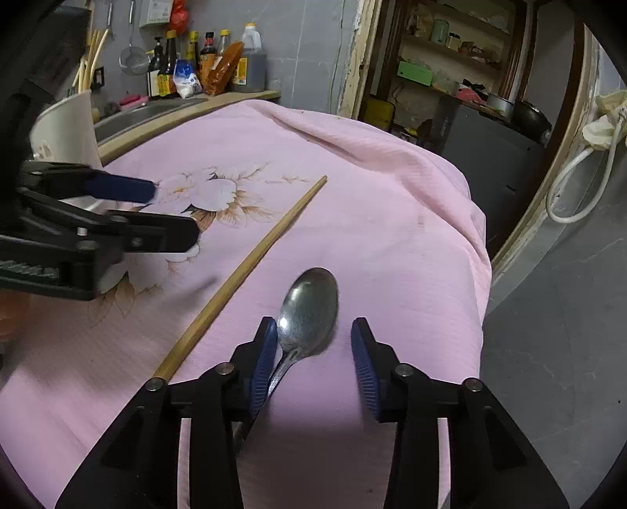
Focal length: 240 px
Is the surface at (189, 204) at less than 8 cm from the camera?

nope

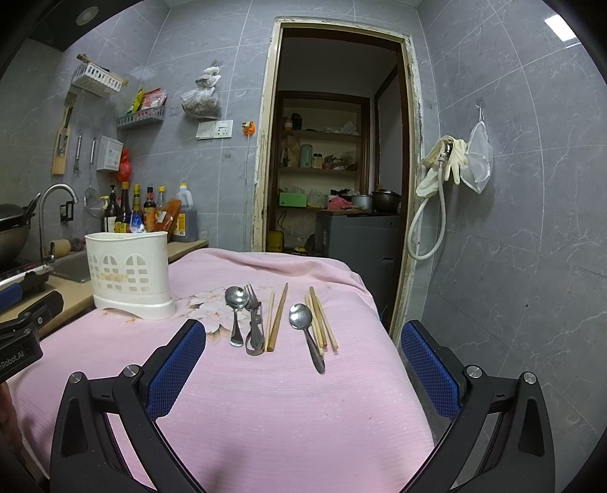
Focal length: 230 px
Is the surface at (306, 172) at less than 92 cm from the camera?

nope

